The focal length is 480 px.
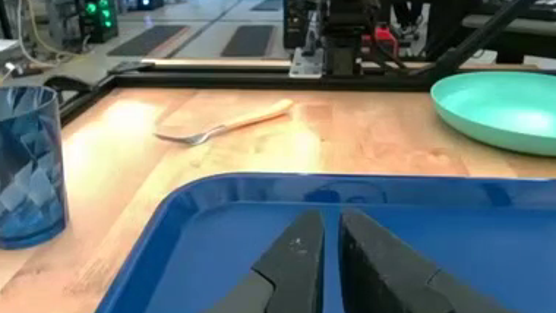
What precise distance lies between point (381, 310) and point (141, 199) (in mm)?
404

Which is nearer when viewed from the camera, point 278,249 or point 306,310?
point 306,310

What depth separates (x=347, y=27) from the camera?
2.343 feet

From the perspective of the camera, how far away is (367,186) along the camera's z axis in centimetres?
43.2

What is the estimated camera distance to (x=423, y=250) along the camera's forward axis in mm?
367

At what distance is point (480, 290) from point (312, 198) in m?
0.165

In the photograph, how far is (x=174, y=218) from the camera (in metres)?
0.398

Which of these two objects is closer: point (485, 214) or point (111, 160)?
point (485, 214)

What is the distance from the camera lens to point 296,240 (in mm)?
87

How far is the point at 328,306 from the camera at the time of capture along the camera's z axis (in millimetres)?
317

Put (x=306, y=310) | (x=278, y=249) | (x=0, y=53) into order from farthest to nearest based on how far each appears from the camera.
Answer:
1. (x=0, y=53)
2. (x=278, y=249)
3. (x=306, y=310)

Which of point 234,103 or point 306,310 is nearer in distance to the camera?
point 306,310

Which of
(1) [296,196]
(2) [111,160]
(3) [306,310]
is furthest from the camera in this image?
(2) [111,160]

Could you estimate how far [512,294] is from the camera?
32.1 cm

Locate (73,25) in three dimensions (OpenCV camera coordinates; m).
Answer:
(-2.128, -1.367, 4.959)

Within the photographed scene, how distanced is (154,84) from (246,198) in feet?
1.292

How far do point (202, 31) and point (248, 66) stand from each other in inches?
181.37

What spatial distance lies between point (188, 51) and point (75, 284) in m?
4.316

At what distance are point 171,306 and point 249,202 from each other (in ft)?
0.469

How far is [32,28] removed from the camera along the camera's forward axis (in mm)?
4513

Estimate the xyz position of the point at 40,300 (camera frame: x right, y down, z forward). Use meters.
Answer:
(-0.164, 0.100, 0.329)

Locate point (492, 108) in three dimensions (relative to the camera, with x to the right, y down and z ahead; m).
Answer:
(0.295, -0.065, 0.643)

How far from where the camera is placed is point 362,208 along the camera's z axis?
425 millimetres
